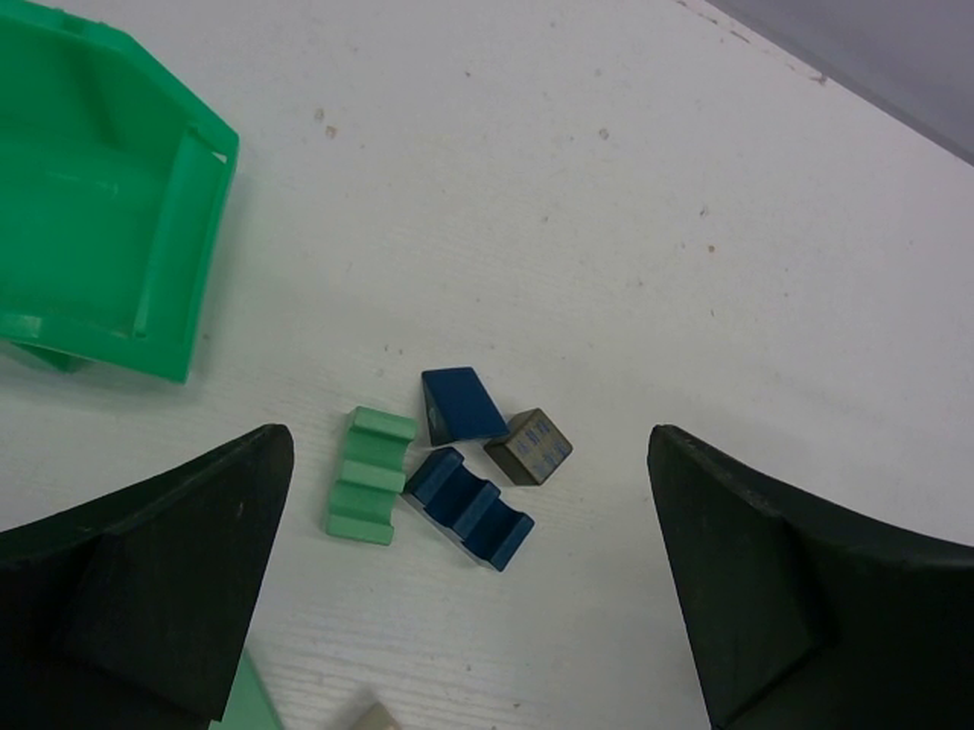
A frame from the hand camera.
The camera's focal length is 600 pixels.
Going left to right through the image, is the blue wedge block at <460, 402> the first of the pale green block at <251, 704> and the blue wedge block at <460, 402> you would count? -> no
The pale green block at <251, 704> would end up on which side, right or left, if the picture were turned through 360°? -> left
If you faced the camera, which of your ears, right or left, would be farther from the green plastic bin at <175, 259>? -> left
